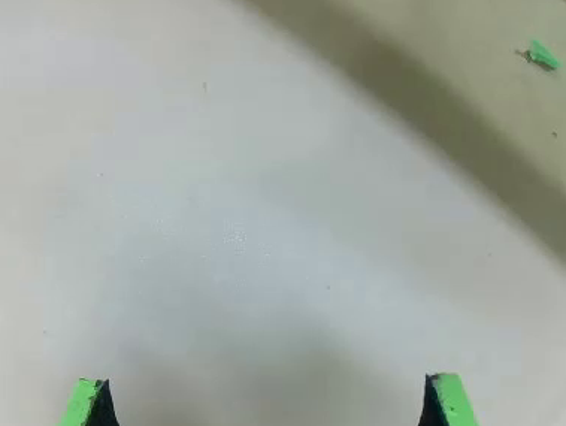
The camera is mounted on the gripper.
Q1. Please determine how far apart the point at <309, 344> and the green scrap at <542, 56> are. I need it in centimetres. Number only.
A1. 22.1

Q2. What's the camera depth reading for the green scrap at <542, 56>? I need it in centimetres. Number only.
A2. 29.5

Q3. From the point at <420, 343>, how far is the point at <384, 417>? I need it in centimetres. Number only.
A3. 4.1

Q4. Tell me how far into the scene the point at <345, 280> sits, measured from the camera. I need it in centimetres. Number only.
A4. 25.3

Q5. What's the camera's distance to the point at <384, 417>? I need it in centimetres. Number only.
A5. 24.7

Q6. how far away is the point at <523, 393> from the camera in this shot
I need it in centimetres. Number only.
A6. 26.2

